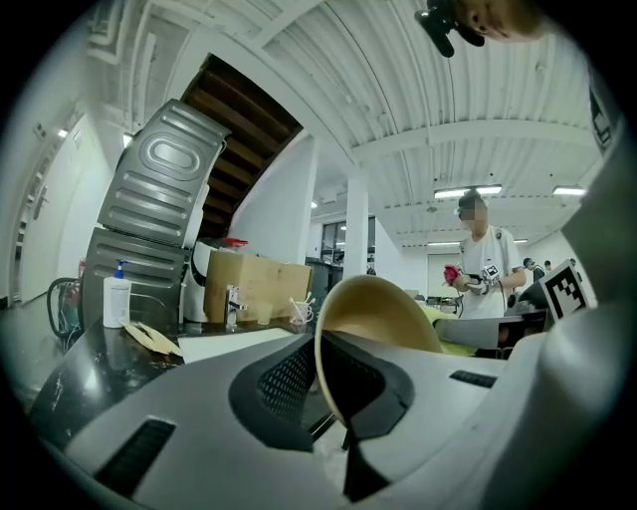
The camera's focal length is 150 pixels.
Less than 40 centimetres between the lens and the spot at column 262, row 294? Reply YES or NO.
NO.

Is the distance from the camera to the spot at column 198, row 277 smaller than the distance from the camera to the spot at column 241, row 277? Reply YES or NO.
NO.

Is the spot at column 382, row 215 set back farther from the camera than the spot at column 270, row 220? Reply YES or NO.
YES.

Out of the spot at column 242, row 301 and the spot at column 437, row 239, which one is the farther away? Answer in a sentence.
The farther one is the spot at column 437, row 239.

